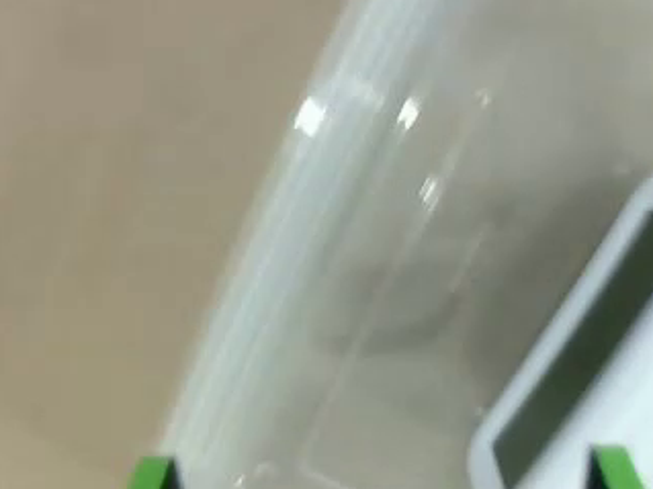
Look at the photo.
Please report the distance between the lens and pixel (418, 442). Report lengths in mm. 302 millimeters
Taking depth into account, what's the distance between pixel (547, 70) and the clock seen at (639, 363)? Report lengths in mm. 111 millimeters
What's the depth to the clock seen at (639, 363)? Report lengths in mm. 213 millimeters
Estimate the camera's range to the tub seen at (314, 267). Report lengths in mm. 286 millimeters
Find the distance between pixel (226, 342) and the camera. Report lengths in mm. 297 millimeters
Estimate the distance that separates pixel (306, 273) and the tub seen at (314, 267). Report lengths in mm. 4 millimeters
What distance separates pixel (189, 54) from the camera? Report lengths in mm. 268 millimeters
Is the separation between pixel (306, 273) and the camera under 200 millimeters? Answer yes or no. no
